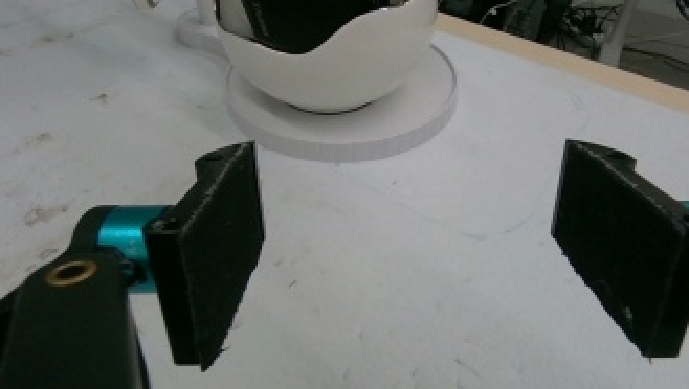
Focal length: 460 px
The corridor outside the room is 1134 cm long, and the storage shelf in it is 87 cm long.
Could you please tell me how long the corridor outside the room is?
The corridor outside the room is 1134 cm long.
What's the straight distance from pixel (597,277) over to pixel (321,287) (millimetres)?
145 millimetres.
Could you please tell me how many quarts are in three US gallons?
12 quarts
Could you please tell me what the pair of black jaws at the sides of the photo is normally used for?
They are normally used for gripping and holding objects.
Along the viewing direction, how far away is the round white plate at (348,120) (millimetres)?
293 millimetres.
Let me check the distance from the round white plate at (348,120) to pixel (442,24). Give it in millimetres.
213 millimetres.
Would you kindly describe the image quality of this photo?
The photo is somewhat soft and grainy, with rather dull lighting.
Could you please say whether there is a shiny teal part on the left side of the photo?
Yes, there is a shiny teal part on the left side.
